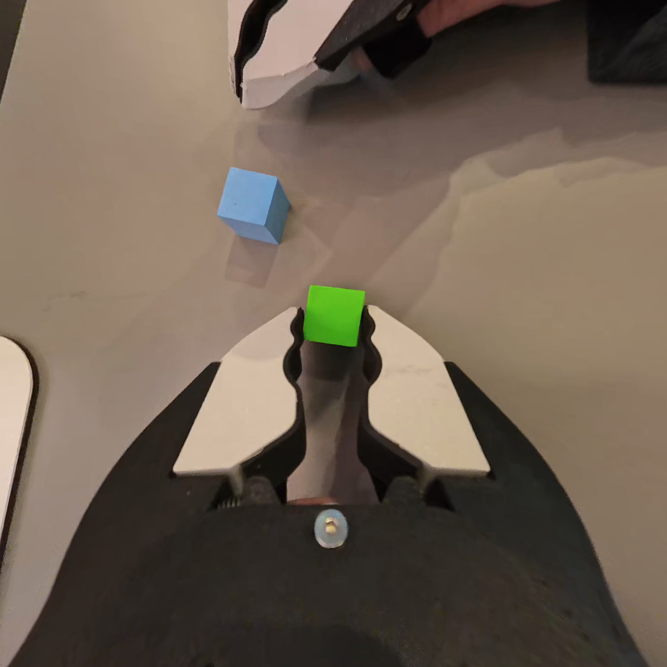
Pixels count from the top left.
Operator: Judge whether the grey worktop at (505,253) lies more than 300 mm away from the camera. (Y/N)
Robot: N
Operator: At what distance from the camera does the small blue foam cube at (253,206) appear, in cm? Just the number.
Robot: 13.4
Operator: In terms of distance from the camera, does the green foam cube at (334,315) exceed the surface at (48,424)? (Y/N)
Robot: N
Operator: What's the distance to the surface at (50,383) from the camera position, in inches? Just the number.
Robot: 6.4
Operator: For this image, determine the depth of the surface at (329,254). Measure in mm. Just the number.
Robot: 155
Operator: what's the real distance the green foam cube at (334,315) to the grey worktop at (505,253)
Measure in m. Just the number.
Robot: 0.099
